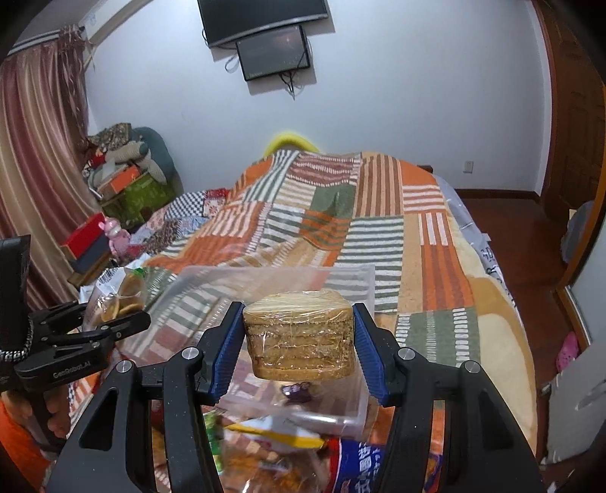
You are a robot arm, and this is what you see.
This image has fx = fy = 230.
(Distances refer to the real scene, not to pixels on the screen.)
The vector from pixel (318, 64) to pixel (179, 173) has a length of 1275 mm.
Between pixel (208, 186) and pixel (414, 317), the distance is 1731 mm.
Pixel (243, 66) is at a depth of 1016 mm.
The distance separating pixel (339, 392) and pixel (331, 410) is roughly 21 mm.
